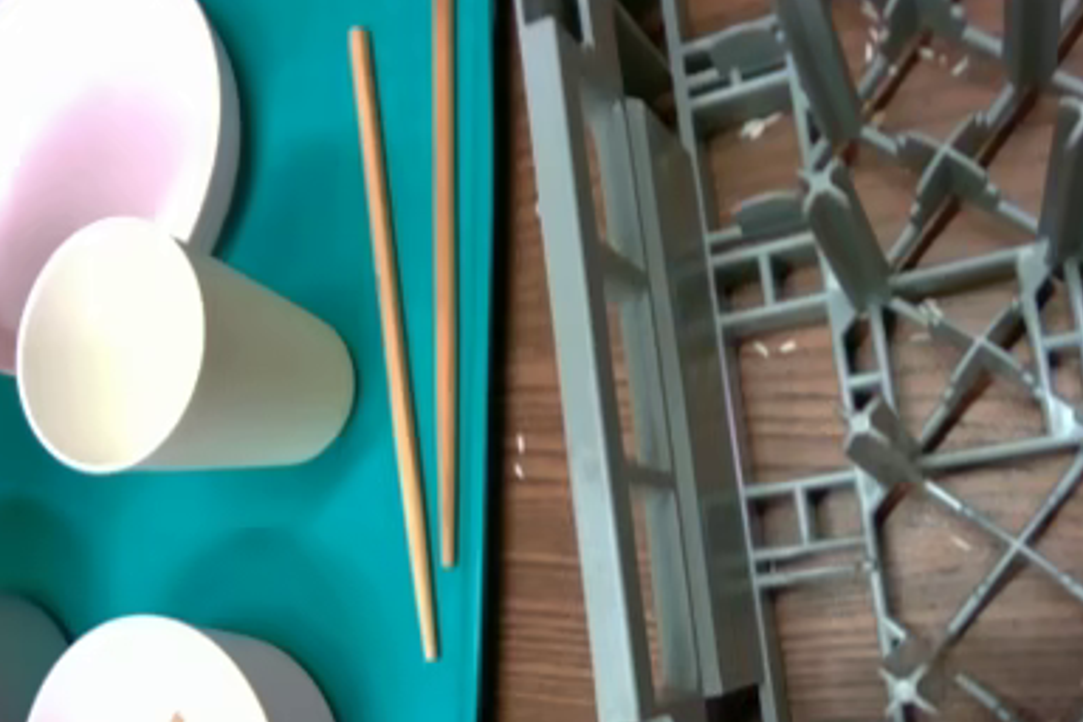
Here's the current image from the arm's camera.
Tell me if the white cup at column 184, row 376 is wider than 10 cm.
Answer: no
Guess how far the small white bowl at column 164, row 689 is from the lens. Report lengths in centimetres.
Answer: 34.2 cm
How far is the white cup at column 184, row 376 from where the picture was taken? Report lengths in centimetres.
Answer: 25.8 cm
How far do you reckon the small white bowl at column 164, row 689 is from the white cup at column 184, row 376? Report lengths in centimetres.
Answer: 14.5 cm
